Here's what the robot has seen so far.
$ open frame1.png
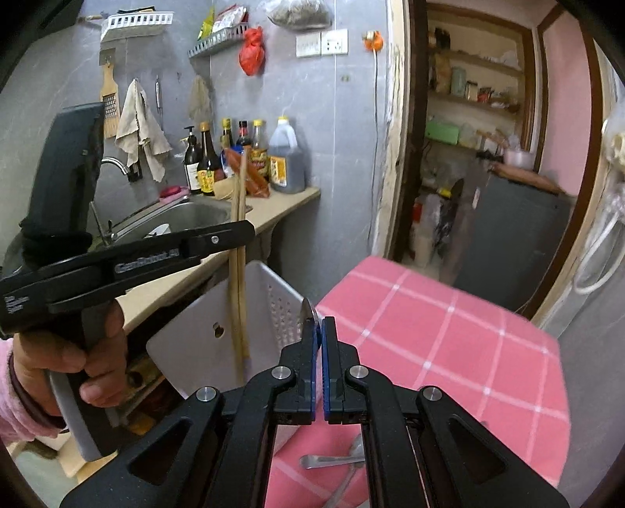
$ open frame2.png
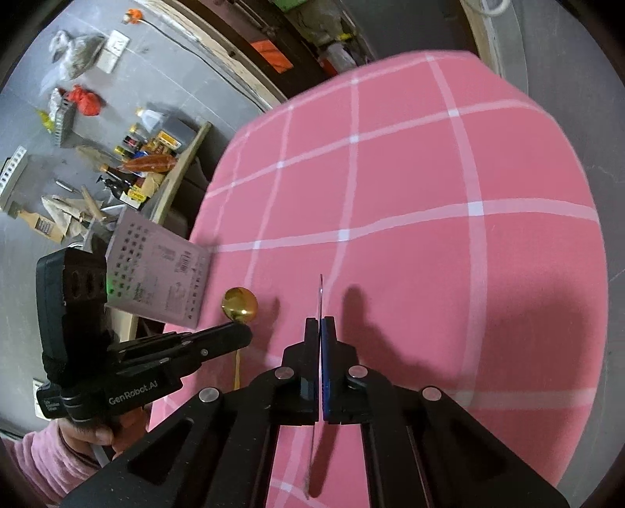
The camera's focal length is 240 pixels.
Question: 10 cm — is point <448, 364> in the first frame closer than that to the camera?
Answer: Nope

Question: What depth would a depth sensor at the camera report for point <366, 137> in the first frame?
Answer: 62.3 cm

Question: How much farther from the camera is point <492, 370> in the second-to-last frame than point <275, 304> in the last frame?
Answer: 5.0 cm

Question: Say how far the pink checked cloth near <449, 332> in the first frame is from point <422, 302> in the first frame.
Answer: 6.9 cm

